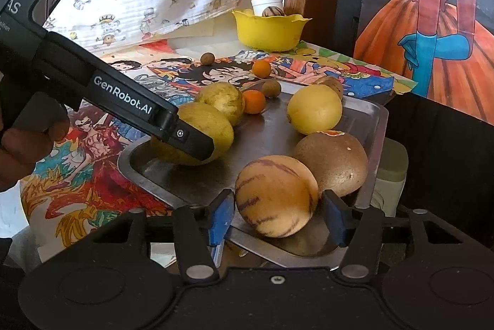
Jaw opening for the striped tan fruit seen at (277,193) in inches?
1.8 in
What is the depth value of the small orange fruit seen at (254,97) in inches?
12.6 in
Measure the striped tan fruit seen at (277,193) to the small orange fruit seen at (254,97), straight line. Measure in inches.
8.0 in
